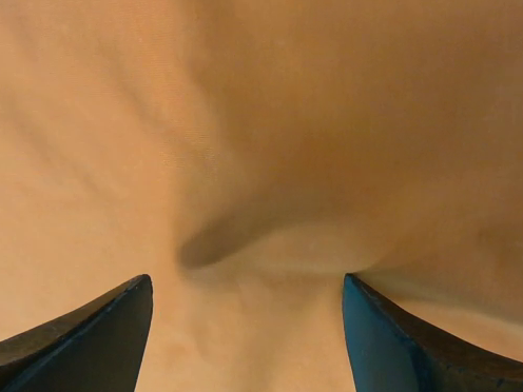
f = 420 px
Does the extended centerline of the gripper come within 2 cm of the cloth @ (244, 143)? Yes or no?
no
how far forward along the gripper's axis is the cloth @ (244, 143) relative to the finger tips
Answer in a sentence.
Along where the gripper points, the separation between its tips and the cloth @ (244, 143) is 0.025 m.
